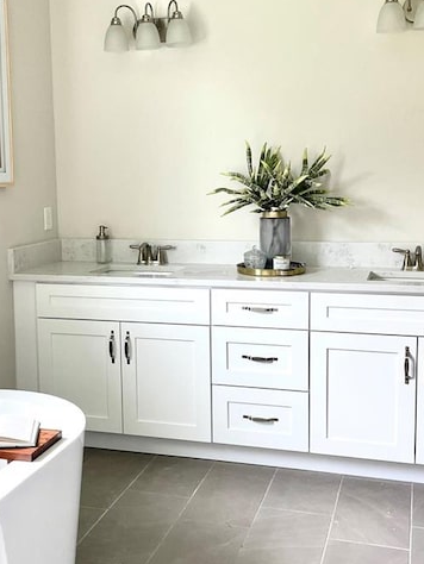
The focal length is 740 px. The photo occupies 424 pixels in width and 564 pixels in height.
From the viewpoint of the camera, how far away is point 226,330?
3.15 meters

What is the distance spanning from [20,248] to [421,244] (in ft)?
5.98

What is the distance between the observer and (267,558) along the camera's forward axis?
8.17ft

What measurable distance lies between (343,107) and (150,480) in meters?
1.85

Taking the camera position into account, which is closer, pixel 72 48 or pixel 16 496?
pixel 16 496

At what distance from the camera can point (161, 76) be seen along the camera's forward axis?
361 cm

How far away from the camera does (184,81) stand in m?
3.58

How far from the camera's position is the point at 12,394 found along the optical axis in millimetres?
2408

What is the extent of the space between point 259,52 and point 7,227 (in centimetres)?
142

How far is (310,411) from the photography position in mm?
3101

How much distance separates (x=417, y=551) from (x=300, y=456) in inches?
29.4

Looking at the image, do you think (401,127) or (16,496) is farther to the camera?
(401,127)

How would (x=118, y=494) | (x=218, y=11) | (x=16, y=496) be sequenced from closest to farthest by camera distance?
(x=16, y=496), (x=118, y=494), (x=218, y=11)

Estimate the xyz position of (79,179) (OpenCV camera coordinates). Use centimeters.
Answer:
(-69, -53, 378)

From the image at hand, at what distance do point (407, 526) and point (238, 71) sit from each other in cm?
210

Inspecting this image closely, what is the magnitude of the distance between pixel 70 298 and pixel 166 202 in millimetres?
721

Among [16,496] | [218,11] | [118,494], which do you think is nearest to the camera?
[16,496]

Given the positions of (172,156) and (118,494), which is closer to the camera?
(118,494)

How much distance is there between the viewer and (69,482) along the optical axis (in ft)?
6.75

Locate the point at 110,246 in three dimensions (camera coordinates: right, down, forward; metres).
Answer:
(-0.52, -0.18, 3.74)

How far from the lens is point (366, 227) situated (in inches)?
136

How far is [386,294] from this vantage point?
116 inches

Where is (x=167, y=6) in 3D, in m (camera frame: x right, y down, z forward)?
(-0.22, -1.33, 3.55)
